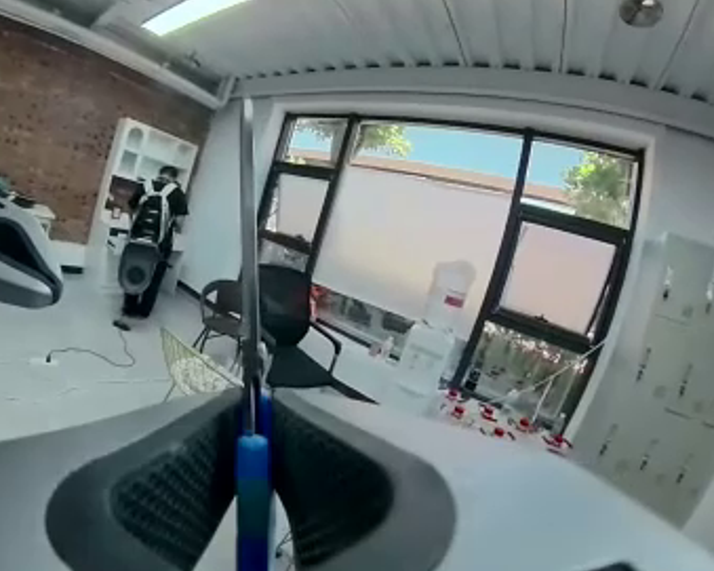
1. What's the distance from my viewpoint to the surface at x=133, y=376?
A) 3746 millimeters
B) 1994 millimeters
B)
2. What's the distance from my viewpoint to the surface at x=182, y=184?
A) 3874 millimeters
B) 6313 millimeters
A)
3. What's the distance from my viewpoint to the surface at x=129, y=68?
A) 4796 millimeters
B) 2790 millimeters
B)
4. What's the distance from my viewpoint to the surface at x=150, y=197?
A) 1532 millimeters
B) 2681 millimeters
B)
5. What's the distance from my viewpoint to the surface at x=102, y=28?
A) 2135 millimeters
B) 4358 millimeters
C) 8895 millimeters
A)
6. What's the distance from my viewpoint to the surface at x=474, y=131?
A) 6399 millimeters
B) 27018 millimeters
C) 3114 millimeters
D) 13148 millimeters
C)
